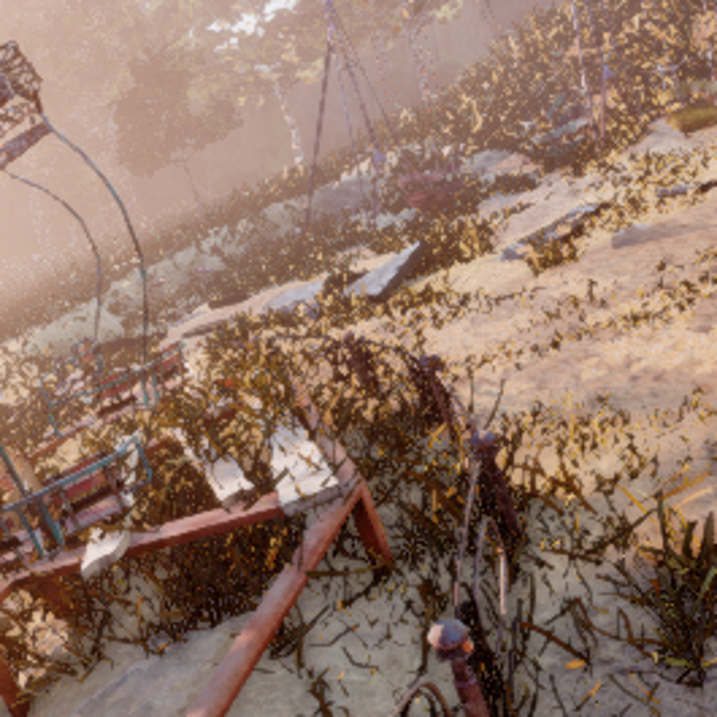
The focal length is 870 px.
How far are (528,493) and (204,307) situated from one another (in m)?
17.6

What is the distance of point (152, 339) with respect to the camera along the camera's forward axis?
62.9ft

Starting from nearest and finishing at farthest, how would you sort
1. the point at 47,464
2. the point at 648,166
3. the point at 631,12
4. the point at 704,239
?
the point at 47,464, the point at 704,239, the point at 648,166, the point at 631,12

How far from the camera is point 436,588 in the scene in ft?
17.1

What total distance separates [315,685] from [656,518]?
2.21 metres

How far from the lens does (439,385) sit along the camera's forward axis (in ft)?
23.6

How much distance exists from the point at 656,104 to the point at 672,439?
20380mm

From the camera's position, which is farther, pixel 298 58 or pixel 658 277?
pixel 298 58

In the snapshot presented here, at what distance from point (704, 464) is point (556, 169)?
18.8 metres

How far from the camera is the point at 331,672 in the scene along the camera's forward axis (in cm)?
501

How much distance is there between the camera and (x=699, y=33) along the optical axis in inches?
1035

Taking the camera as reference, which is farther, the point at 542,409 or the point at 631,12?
the point at 631,12

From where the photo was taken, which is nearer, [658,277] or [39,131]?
[39,131]

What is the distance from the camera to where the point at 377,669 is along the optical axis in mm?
4634

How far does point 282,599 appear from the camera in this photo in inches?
175

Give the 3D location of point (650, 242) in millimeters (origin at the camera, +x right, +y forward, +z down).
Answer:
(3657, 12852, -1454)

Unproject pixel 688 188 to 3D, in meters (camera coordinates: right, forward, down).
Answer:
(4.65, 14.64, -2.43)

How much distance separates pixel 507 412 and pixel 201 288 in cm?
1922

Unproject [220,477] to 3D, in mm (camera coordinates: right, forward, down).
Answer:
(-1050, 6308, 894)

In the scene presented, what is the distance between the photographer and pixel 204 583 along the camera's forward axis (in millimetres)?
5654

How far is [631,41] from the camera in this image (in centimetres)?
3066

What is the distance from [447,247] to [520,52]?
83.7 ft

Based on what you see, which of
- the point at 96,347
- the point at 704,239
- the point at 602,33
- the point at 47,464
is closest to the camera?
the point at 96,347
